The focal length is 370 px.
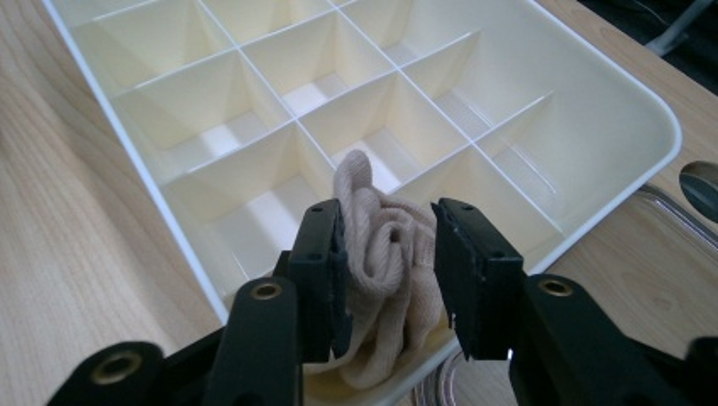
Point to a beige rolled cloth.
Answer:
(381, 254)

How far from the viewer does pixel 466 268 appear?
0.076 meters

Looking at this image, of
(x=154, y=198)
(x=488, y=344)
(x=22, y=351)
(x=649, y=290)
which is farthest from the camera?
(x=649, y=290)

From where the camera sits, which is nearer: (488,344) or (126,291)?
(488,344)

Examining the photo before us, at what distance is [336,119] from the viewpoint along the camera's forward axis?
0.196 meters

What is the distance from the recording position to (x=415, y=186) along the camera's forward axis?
17.6cm

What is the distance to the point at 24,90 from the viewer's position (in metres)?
0.230

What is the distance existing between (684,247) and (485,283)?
0.221m

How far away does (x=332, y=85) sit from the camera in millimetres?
247

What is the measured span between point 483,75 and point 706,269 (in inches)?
6.69

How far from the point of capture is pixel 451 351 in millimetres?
90

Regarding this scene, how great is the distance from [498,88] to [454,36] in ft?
0.144

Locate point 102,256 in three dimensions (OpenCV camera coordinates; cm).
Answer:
(-13.1, 2.7, 18.7)

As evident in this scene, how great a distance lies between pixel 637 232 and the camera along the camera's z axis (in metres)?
0.216

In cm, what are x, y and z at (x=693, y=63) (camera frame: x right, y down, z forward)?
(117.6, -49.0, 128.6)

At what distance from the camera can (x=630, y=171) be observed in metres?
0.170

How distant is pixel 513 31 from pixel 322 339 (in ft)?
0.643

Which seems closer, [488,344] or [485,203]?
[488,344]
